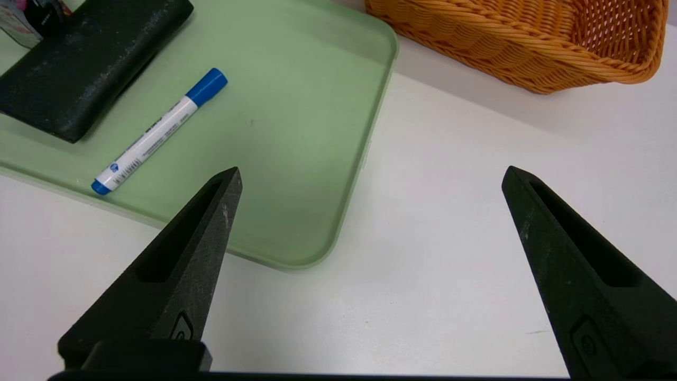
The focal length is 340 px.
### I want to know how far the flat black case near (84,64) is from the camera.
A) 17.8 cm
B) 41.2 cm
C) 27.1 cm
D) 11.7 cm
C) 27.1 cm

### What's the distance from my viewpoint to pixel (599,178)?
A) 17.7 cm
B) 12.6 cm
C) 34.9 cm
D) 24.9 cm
C) 34.9 cm

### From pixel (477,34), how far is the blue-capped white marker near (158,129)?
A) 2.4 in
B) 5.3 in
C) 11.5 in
C) 11.5 in

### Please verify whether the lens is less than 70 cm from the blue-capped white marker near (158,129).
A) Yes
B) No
A) Yes

